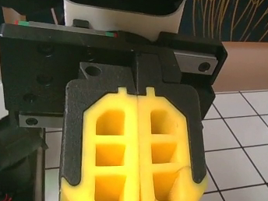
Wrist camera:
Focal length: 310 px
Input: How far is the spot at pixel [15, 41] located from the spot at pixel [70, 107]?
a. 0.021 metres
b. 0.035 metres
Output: b. 0.035 metres
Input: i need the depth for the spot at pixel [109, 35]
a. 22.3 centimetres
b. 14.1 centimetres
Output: b. 14.1 centimetres
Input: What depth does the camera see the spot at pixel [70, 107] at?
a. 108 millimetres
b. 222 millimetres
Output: a. 108 millimetres
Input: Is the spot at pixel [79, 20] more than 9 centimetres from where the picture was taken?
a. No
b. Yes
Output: b. Yes
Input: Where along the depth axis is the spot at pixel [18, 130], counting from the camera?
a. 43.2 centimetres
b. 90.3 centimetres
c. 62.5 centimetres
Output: a. 43.2 centimetres
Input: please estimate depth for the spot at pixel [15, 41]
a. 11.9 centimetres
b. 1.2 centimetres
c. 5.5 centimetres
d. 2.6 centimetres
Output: a. 11.9 centimetres
